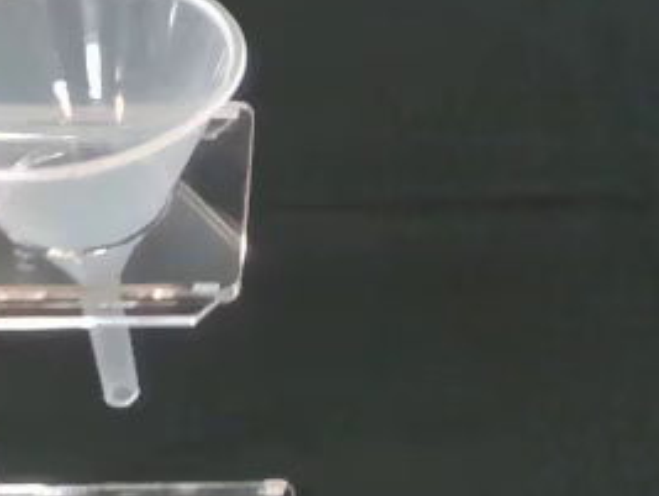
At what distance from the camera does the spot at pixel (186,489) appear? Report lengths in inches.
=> 21.8 inches
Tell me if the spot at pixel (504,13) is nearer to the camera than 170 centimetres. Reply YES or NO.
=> YES
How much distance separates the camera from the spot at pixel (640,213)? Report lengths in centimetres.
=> 65.9 centimetres
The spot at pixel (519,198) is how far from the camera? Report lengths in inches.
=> 26.3 inches
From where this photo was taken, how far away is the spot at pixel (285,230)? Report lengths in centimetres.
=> 65.9 centimetres
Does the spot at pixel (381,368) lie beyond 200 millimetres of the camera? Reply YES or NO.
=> YES
